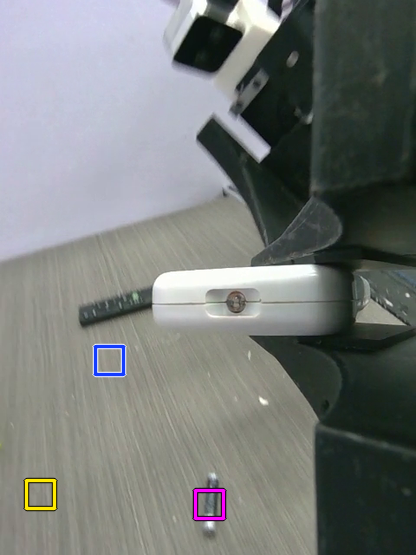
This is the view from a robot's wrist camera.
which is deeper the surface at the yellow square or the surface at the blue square the surface at the blue square
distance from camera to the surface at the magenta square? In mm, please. 281 millimeters
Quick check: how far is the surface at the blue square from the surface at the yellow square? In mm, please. 159 millimeters
